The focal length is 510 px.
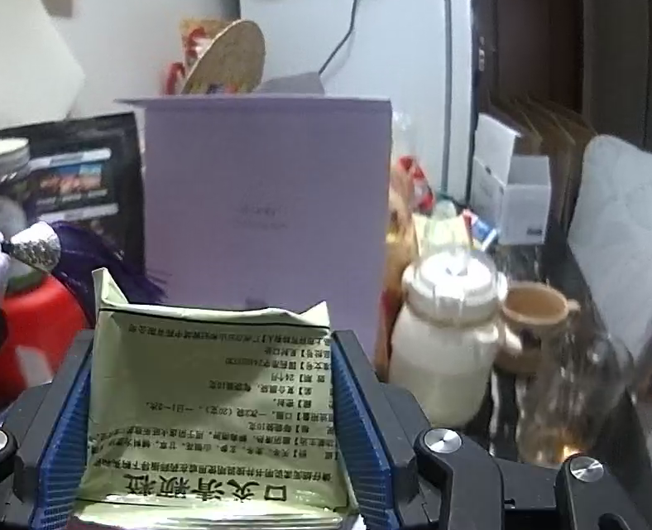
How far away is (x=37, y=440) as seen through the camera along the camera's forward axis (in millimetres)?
71

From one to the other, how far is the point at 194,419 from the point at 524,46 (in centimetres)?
392.2

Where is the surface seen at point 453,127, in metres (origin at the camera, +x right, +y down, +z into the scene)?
(0.278, -0.280, 1.029)

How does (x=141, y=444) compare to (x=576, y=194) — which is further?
(x=576, y=194)

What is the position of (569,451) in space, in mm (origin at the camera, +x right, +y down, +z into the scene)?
(219, 164, 390)

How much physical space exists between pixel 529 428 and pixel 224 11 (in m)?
1.096

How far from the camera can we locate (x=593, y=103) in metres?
3.259

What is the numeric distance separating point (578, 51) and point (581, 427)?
370.8cm

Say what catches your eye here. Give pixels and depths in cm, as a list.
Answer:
- yellow-green foil sachet [215, 411]: 10.0 cm
- white lidded jar [447, 337]: 40.8 cm

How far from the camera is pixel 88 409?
9.2cm

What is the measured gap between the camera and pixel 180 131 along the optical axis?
0.421 m

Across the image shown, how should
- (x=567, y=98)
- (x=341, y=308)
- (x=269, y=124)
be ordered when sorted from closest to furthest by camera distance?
(x=269, y=124), (x=341, y=308), (x=567, y=98)

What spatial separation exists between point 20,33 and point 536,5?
368.0cm

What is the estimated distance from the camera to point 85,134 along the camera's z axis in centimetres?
43.0

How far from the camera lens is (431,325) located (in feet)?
1.355

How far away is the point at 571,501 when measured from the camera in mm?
69

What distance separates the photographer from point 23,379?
13.89 inches

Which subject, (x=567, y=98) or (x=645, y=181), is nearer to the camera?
(x=645, y=181)
